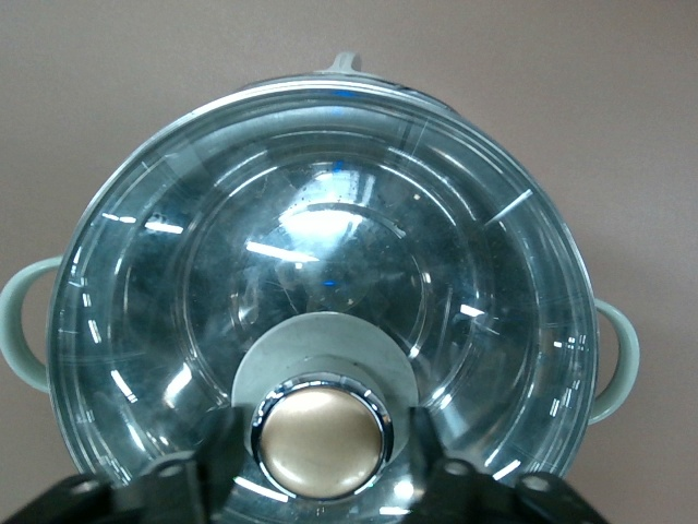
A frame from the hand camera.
(1) From the spot at pixel column 247, row 371, how far is the brass-coloured knob at pixel column 322, row 440? Tell me briefly.
Solution: Straight line: 38 millimetres.
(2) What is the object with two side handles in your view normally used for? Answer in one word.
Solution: Cooking
(3) Work out how far the spot at pixel column 29, row 427 is from the camera's viewpoint. Tell me briefly.
Solution: Around 341 millimetres.
(4) the spot at pixel column 92, row 509 or the brass-coloured knob at pixel column 322, row 440 nearer to camera
Use a full sentence.
Solution: The spot at pixel column 92, row 509 is the nearer one.
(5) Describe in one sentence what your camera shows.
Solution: A pot with pale green side handles and a clear lid with a gold-coloured knob sits on a plain brownish surface, with black gripper fingers at the bottom of the view.
(6) Is the spot at pixel column 247, row 371 at a shallower depth than the spot at pixel column 9, row 302? Yes or no?
Solution: Yes
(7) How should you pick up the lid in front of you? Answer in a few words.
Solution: Grip its knob and lift gently.
